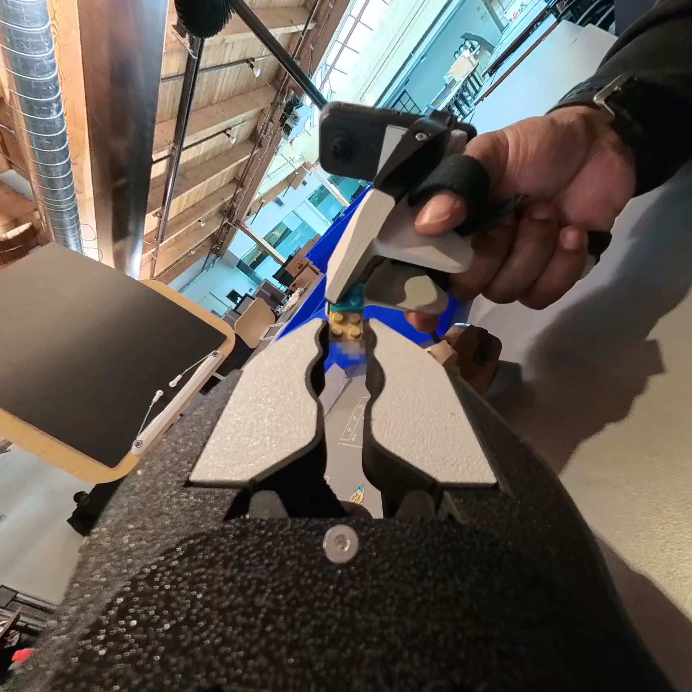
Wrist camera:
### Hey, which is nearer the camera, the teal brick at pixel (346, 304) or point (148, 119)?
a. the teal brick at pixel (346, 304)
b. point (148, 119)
a

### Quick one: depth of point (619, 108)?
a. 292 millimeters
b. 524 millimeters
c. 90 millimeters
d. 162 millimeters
d

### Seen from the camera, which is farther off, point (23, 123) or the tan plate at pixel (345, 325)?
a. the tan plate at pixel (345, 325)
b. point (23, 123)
b

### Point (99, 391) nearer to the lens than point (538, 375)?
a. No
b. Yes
a

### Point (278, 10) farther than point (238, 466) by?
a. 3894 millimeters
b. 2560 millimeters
a

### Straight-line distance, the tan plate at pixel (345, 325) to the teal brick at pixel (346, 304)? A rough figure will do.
10 millimeters.

